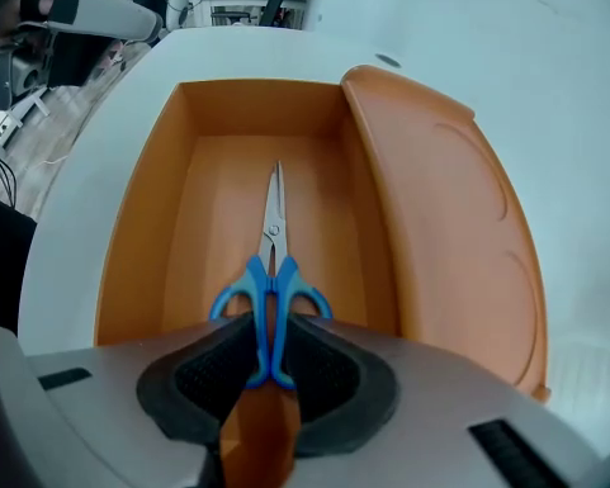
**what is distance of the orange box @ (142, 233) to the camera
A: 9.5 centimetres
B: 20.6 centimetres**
A

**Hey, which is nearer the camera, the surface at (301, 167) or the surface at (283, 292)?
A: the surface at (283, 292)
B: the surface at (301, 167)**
A

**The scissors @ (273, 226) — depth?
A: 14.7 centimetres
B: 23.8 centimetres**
A

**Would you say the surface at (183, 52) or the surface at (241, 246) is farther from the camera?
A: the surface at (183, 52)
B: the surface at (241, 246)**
A

